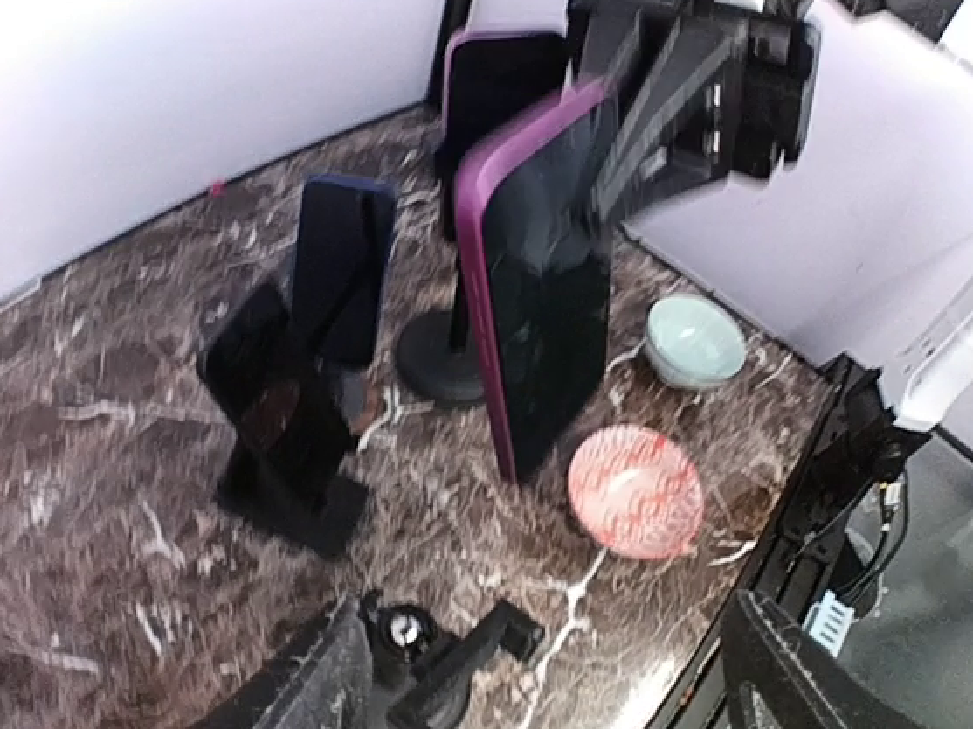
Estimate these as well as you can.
- Distance of the phone near column 348, row 214 from the gripper fingertips? Report lengths in inches.
- 14.5 inches
- How far apart are the jaw tips and the red patterned dish near column 636, row 492? Report lengths in inches.
- 17.2 inches
